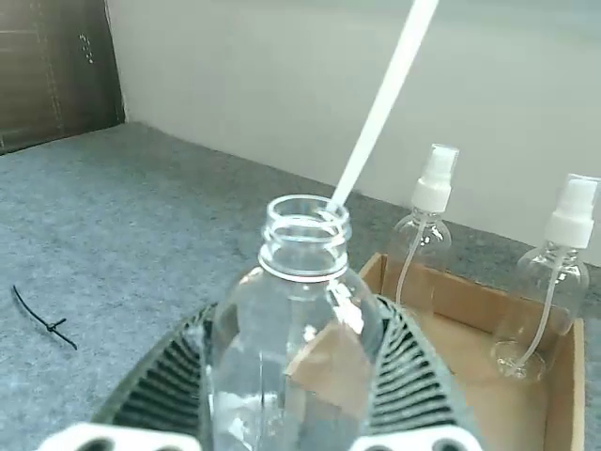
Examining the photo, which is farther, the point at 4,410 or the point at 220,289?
the point at 220,289

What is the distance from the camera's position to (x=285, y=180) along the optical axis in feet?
1.864

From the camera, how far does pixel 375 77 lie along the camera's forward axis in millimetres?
474

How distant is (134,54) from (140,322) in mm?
504

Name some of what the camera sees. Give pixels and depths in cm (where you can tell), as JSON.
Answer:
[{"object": "dip tube", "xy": [376, 113]}, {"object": "open bottle", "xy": [300, 281], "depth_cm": 9.8}, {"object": "cardboard box", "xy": [470, 303], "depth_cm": 33.2}]

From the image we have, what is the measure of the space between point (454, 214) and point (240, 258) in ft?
0.818

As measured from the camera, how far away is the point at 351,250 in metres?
0.431

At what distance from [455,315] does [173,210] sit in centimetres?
32.2

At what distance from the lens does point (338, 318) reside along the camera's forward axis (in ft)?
0.324

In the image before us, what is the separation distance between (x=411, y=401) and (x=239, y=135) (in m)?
0.574

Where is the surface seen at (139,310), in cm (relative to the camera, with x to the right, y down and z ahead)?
(-13.9, 6.8, 34.3)

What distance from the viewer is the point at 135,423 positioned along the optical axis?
0.253 ft

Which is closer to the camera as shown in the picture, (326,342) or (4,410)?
(326,342)

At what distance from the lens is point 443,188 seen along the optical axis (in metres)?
0.272

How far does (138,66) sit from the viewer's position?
2.219 ft

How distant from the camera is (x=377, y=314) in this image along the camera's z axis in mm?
105

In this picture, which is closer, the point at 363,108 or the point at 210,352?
the point at 210,352

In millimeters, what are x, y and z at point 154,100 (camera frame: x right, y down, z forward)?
(-254, -204, 688)
